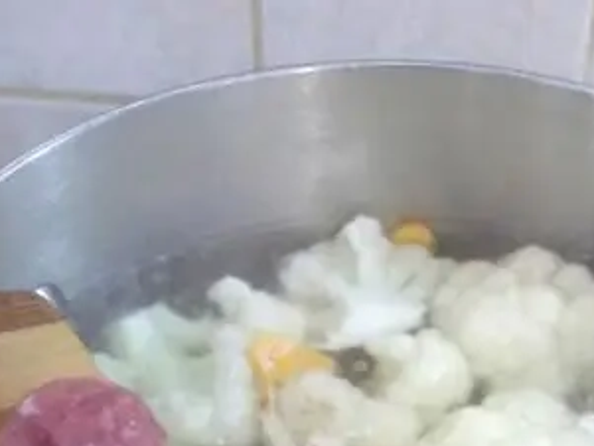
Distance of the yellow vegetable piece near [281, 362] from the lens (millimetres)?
541
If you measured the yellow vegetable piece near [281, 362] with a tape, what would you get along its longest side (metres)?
0.02
